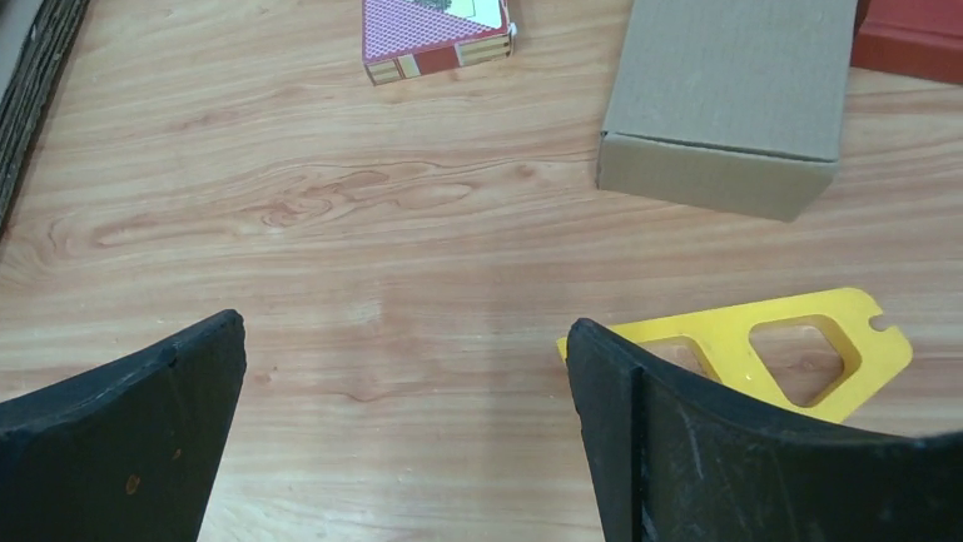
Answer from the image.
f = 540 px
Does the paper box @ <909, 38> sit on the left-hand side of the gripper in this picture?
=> No.
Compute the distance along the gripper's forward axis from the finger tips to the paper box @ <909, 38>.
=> About 15.7 cm.
